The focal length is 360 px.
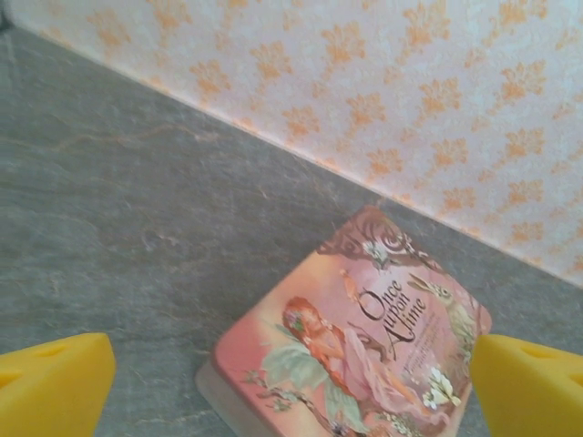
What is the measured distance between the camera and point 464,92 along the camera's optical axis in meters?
0.456

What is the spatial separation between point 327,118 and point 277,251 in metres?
0.218

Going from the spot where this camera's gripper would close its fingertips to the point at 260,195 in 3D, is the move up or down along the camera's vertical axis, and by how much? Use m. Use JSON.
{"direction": "up", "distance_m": 0.065}

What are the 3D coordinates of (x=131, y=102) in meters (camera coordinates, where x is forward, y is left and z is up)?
(0.462, 0.202, 0.152)

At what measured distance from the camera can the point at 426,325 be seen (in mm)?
327

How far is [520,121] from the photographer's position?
0.472m

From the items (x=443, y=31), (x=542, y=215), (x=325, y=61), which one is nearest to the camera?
(x=443, y=31)

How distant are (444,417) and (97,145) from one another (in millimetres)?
433

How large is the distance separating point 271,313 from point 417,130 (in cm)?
36.3

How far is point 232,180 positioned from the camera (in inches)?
17.85

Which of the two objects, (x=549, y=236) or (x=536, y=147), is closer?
(x=536, y=147)

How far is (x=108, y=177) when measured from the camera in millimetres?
383

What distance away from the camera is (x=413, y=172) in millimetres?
556

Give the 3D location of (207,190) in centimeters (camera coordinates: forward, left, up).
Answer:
(42.7, 9.5, 3.4)

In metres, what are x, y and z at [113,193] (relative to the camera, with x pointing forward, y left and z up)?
(0.375, 0.183, 0.027)

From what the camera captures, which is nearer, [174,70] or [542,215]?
[174,70]

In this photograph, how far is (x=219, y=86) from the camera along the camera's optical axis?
0.504 metres

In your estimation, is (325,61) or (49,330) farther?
(325,61)

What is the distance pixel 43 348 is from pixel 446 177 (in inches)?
22.40

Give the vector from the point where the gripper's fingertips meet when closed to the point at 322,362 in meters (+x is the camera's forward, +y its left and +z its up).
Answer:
(0.172, -0.025, -0.072)

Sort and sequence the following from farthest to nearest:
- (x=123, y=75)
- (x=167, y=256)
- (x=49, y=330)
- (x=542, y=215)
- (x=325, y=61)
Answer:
(x=542, y=215) > (x=123, y=75) > (x=325, y=61) > (x=167, y=256) > (x=49, y=330)

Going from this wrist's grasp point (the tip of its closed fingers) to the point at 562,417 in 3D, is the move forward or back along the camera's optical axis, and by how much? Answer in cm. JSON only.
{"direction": "back", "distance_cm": 2.9}

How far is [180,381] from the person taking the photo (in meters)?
0.298

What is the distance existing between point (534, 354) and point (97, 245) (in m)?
0.348

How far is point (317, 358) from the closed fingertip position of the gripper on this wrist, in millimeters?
187

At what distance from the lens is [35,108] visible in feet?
1.301
